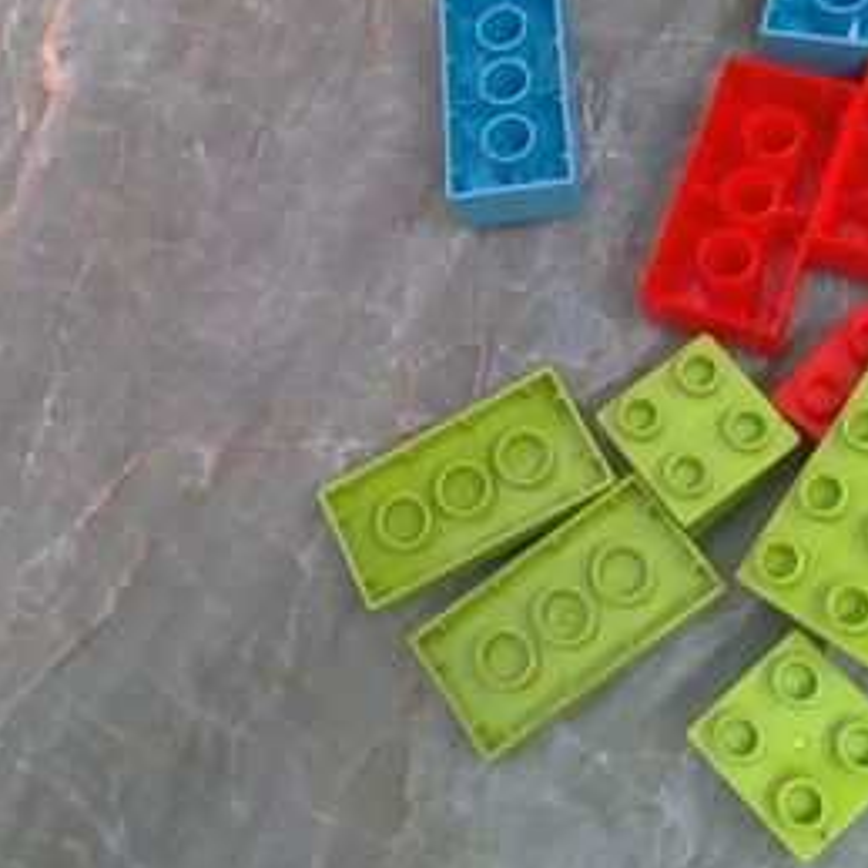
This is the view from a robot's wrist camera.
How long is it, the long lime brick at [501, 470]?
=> 2.5 in
